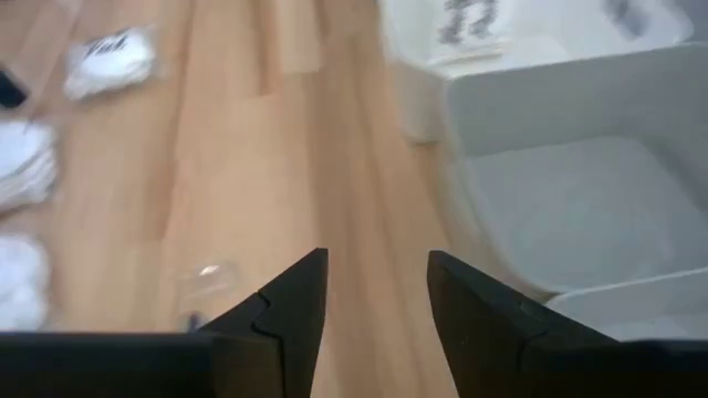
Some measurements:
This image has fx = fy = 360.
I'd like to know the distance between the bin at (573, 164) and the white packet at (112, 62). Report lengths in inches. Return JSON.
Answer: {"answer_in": 16.2}
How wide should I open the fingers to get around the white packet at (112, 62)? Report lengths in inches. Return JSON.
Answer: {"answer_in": 3.2}
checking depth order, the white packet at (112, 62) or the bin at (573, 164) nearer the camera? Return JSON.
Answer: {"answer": "bin"}
